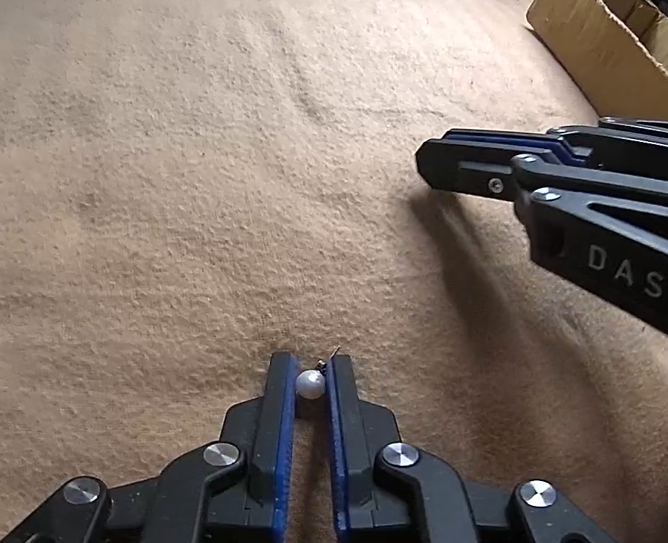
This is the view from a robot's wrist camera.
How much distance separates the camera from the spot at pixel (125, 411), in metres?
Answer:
0.109 metres
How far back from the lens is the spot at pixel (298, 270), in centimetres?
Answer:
14.2 centimetres
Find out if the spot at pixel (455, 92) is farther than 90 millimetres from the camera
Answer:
yes
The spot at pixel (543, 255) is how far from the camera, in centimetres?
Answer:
10.2 centimetres
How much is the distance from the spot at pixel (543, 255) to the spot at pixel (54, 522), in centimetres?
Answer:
11.5 centimetres
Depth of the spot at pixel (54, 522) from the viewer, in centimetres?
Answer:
5.2 centimetres
